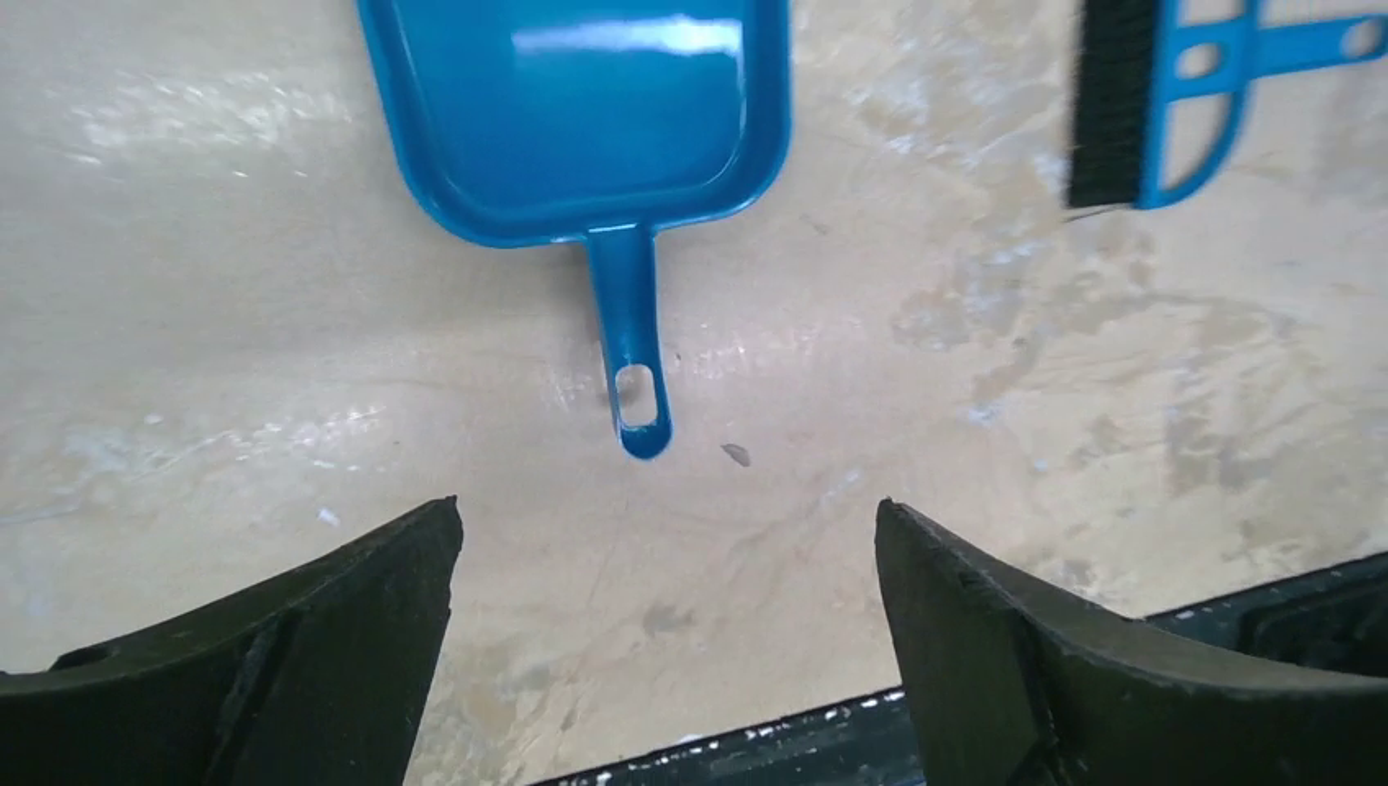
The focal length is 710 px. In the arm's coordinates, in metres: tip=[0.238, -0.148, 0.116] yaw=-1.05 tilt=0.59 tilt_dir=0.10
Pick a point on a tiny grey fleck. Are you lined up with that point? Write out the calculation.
Tiny grey fleck: at (735, 454)
Spot straight below the gripper: (597, 375)
Gap right in the image ≈ 0.053 m
Gap up in the image ≈ -0.036 m
Image right, in the arm's axes = (cos(yaw), sin(yaw)) = (cos(-1.05), sin(-1.05)) = (0.498, -0.867)
Image up, in the arm's axes = (-sin(yaw), cos(yaw)) = (0.867, 0.498)
Move = gap right × image right + gap up × image up = 0.053 × (0.498, -0.867) + (-0.036) × (0.867, 0.498) = (-0.005, -0.064) m
New position = tip + move = (0.238, -0.148) + (-0.005, -0.064) = (0.233, -0.212) m
Distance to move = √((-0.005)² + (-0.064)²) = 0.064 m
Lined up (within 0.02 m)? 0.064 ≥ 0.02, so no
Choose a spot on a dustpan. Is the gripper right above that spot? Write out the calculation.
Dustpan: at (573, 115)
Spot straight below the gripper: (597, 375)
Gap right in the image ≈ -0.005 m
Gap up in the image ≈ 0.085 m
Image right, in the arm's axes = (cos(yaw), sin(yaw)) = (cos(-1.05), sin(-1.05)) = (0.498, -0.867)
Image up, in the arm's axes = (-sin(yaw), cos(yaw)) = (0.867, 0.498)
Move = gap right × image right + gap up × image up = -0.005 × (0.498, -0.867) + 0.085 × (0.867, 0.498) = (0.071, 0.047) m
New position = tip + move = (0.238, -0.148) + (0.071, 0.047) = (0.309, -0.101) m
Distance to move = √(0.071² + 0.047²) = 0.085 m
Lined up (within 0.02 m)? 0.085 ≥ 0.02, so no
